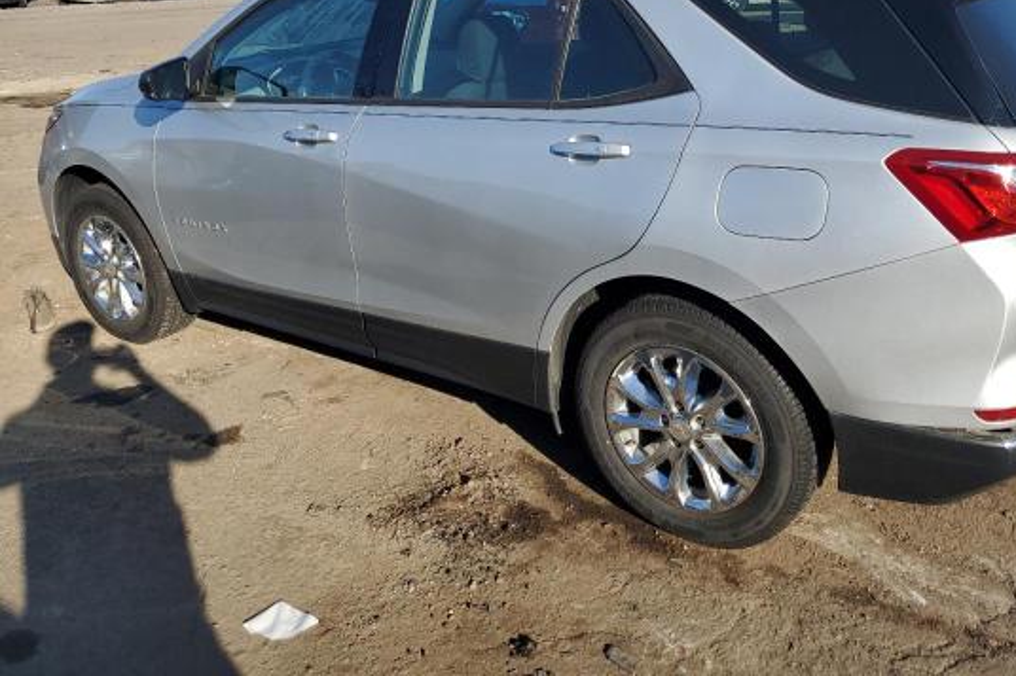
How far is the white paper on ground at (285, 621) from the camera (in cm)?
283.2
